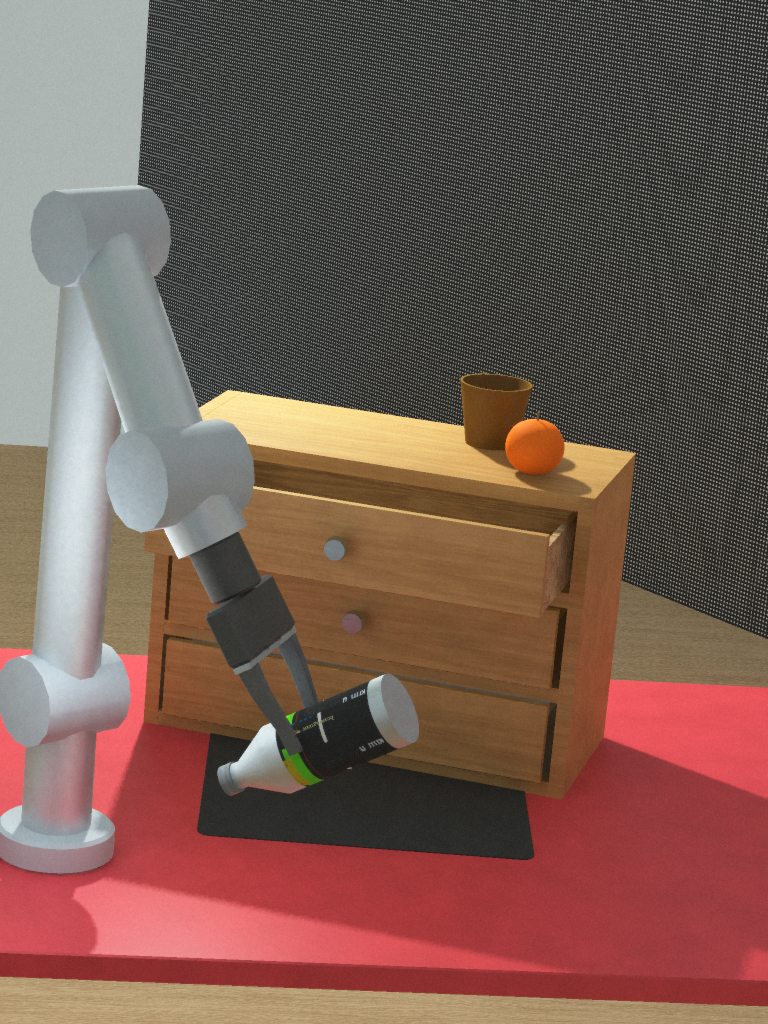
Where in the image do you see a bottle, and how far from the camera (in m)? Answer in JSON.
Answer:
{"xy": [328, 739], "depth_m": 2.718}

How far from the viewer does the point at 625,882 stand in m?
3.161

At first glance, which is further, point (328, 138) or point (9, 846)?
point (328, 138)

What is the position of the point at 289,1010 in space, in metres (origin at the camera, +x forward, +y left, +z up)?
(4.763, 0.155, -0.816)

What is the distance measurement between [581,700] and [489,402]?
1.201 ft

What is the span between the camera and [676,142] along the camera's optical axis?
6.935m

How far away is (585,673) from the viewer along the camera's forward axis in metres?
3.401

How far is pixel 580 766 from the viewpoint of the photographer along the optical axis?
3468mm

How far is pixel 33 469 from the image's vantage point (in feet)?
25.475

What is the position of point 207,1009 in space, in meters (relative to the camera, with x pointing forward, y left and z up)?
(4.740, 0.287, -0.810)

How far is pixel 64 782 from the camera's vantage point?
9.987ft

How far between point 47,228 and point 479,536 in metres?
0.628

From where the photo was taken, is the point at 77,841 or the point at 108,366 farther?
the point at 77,841

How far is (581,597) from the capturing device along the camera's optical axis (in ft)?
10.876

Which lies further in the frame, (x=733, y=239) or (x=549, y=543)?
(x=733, y=239)

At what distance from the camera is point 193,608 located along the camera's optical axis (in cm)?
344.2

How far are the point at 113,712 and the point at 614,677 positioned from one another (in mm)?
3573

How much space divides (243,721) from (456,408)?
4241 mm
